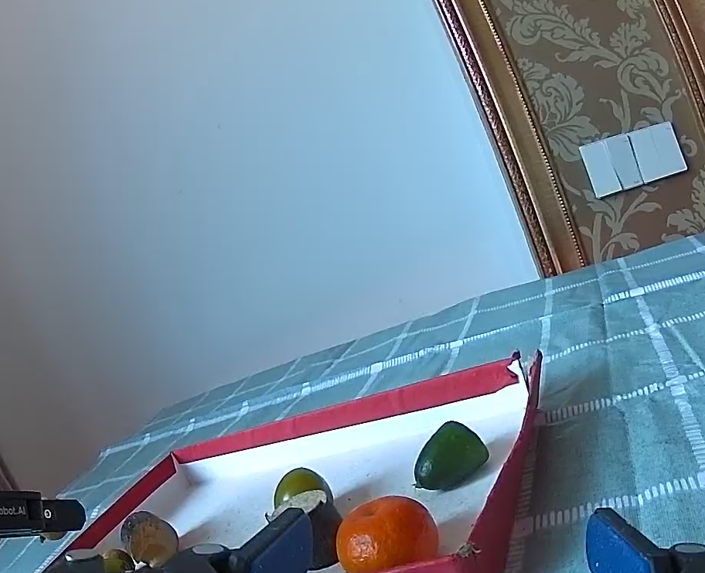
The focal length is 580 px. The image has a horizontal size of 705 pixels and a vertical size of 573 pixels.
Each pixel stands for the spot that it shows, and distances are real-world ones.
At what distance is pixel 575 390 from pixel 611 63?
71.2 centimetres

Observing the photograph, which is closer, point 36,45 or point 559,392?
point 559,392

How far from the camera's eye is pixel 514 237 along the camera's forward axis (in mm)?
914

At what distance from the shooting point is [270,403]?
643mm

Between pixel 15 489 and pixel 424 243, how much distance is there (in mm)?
1064

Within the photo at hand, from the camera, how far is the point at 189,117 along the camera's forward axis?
3.262 feet

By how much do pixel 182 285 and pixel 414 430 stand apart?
2.467ft

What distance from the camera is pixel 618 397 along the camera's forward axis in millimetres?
308

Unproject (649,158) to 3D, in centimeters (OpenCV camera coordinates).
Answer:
(47.0, -22.4, 84.0)

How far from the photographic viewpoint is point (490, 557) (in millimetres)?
196

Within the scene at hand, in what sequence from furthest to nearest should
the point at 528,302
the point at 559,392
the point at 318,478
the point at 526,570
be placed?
the point at 528,302
the point at 559,392
the point at 318,478
the point at 526,570

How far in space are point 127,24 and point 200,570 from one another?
1.16 meters

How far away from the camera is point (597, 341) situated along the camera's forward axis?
407 mm

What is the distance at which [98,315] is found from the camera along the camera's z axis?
3.488 ft

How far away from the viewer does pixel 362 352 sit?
2.272ft

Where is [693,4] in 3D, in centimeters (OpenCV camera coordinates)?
(58.8, -55.5, 84.5)

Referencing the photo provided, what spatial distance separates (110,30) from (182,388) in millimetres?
722

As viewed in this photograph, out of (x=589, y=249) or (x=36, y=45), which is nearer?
(x=589, y=249)

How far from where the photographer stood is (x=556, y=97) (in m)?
0.85

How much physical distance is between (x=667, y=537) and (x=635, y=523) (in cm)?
2.0

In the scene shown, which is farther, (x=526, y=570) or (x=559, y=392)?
(x=559, y=392)

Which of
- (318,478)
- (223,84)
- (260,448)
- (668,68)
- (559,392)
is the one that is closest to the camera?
(318,478)

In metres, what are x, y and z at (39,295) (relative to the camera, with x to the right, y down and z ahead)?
(-0.651, -0.008, 1.074)
